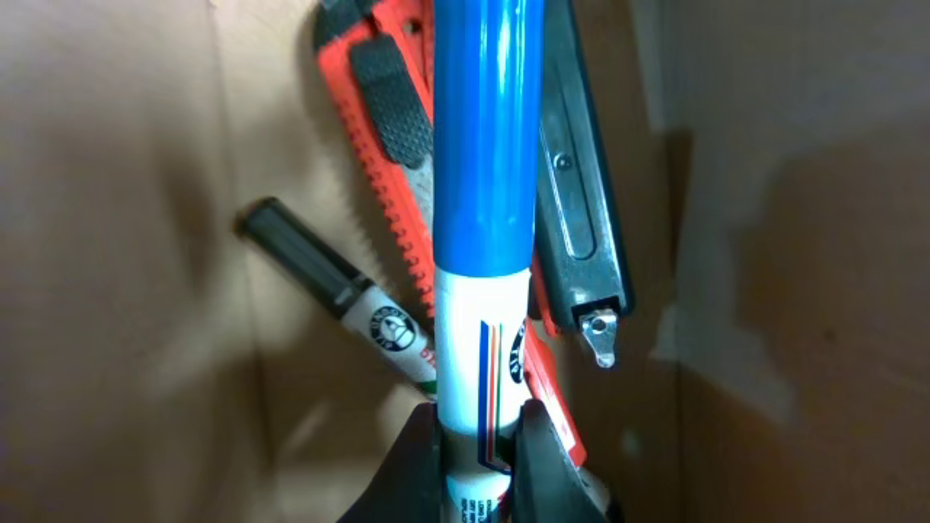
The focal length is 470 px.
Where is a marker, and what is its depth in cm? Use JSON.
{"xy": [353, 298], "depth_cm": 13.4}
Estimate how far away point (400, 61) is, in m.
0.114
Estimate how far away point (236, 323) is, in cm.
14.4
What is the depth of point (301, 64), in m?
0.138
